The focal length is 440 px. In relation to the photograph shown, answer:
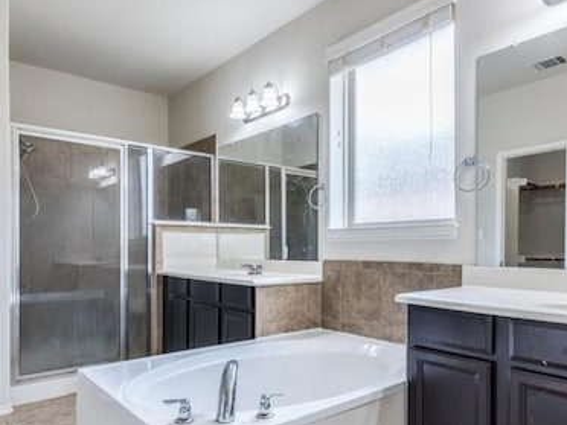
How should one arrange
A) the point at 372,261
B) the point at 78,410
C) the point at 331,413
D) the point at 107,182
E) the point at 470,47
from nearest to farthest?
1. the point at 331,413
2. the point at 78,410
3. the point at 470,47
4. the point at 372,261
5. the point at 107,182

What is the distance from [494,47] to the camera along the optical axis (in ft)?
6.46

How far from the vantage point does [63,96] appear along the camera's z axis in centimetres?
399

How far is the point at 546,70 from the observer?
183 centimetres

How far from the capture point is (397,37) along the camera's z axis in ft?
7.84

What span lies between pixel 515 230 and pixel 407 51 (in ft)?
3.67

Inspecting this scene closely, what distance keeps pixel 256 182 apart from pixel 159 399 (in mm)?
1944

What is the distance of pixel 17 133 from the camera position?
9.55ft

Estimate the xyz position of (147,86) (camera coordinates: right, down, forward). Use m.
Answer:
(-1.28, -1.17, 4.27)

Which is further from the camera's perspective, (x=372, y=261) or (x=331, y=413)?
(x=372, y=261)

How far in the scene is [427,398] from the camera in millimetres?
1564

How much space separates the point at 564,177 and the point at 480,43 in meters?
0.71

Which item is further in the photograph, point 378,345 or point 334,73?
point 334,73

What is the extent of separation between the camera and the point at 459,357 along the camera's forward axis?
1.48 meters

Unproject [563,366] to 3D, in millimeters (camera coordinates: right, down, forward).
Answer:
(810, 447, 1230)

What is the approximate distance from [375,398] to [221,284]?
1387mm

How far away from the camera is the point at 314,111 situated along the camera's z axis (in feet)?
9.32

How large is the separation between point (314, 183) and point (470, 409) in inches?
65.8

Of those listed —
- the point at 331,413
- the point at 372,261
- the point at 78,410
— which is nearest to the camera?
the point at 331,413

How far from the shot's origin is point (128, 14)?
3.04 meters

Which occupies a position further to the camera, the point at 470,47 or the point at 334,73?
the point at 334,73

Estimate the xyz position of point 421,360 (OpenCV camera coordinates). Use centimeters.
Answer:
(52, 56, 160)

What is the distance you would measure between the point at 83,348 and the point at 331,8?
2.81 meters
